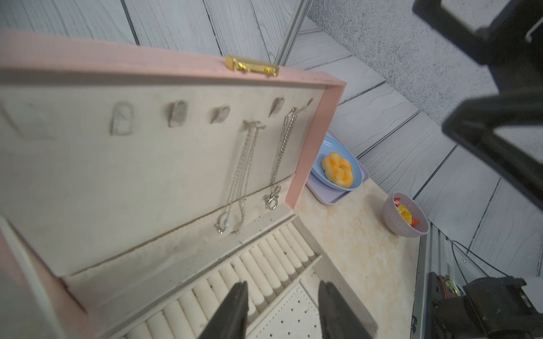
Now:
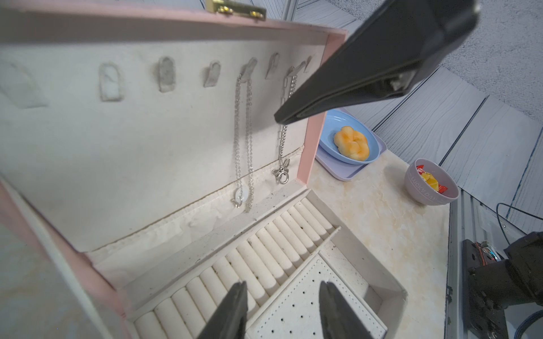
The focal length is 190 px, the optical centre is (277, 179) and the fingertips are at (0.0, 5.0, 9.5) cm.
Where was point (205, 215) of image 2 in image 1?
[192, 239]
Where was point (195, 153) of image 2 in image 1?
[193, 184]
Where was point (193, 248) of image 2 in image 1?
[175, 270]
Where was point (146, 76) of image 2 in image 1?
[157, 114]
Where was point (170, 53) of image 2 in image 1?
[185, 97]
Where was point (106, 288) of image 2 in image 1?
[77, 311]
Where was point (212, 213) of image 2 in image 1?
[199, 236]
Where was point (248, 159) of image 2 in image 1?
[243, 187]
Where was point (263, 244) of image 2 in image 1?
[246, 268]
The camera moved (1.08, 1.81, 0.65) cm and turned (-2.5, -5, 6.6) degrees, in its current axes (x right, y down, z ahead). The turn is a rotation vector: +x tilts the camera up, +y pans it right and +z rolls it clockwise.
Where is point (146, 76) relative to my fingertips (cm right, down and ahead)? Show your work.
In image 1: (157, 114)
Lens distortion: small
Corrected for the turn = (157, 114) rotated by (2.5, 5, -6.6) degrees = (171, 121)
Parallax in y = 121 − 76 = 45 px
Pixels from centre = 121 − 179 = -58 px
Depth = (focal length × move down − pixels from centre × move ahead) ÷ parallax = (190 × 1.81 − (-58) × 0.65) ÷ 45 = (343.9 − (-37.7)) ÷ 45 = 381.6 ÷ 45 = 8.5 cm
Right of the camera ≈ -5.9 cm
Down from the camera ≈ -4.3 cm
From the fingertips = (right, down, depth) − fingertips = (-5.9, -4.3, 8.5) − (0.0, 5.0, 9.5) = (-5.9, -9.3, -1.0) cm
Between the fingers? no
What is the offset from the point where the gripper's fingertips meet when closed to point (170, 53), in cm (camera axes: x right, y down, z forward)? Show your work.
In image 1: (185, 97)
Lens distortion: small
Corrected for the turn = (185, 97) rotated by (2.5, 5, -6.6) degrees = (194, 101)
Parallax in y = 101 − 53 = 48 px
Pixels from centre = 101 − 179 = -78 px
Depth = (focal length × move down − pixels from centre × move ahead) ÷ parallax = (190 × 1.81 − (-78) × 0.65) ÷ 48 = (343.9 − (-50.7)) ÷ 48 = 394.6 ÷ 48 = 8.2 cm
Right of the camera ≈ -4.7 cm
Down from the camera ≈ -5.1 cm
From the fingertips = (right, down, depth) − fingertips = (-4.7, -5.1, 8.2) − (0.0, 5.0, 9.5) = (-4.7, -10.1, -1.3) cm
Between the fingers? no
